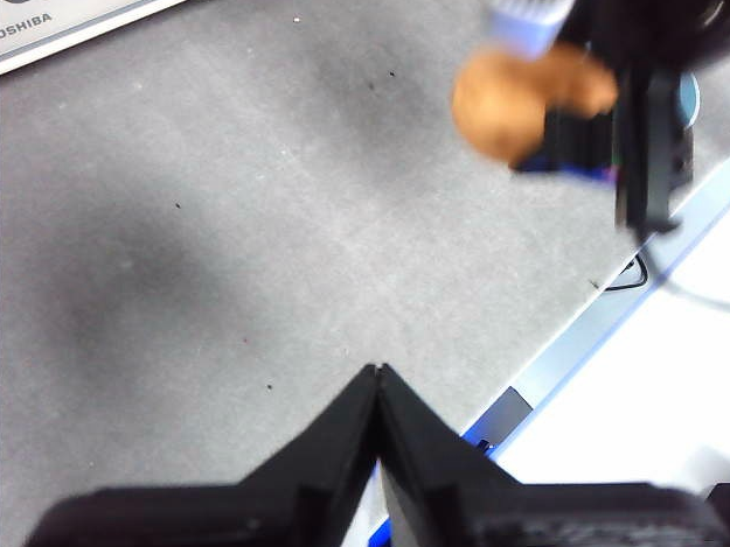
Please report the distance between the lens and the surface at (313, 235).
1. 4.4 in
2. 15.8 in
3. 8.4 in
2. 15.8 in
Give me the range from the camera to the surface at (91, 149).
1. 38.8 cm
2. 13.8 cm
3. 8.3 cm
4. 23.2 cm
1. 38.8 cm
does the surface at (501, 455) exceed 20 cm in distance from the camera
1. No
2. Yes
2. Yes
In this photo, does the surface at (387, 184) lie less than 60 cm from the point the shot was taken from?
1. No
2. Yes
2. Yes
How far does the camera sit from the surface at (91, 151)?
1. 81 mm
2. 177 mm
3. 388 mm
3. 388 mm
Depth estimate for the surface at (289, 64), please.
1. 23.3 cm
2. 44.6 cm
2. 44.6 cm
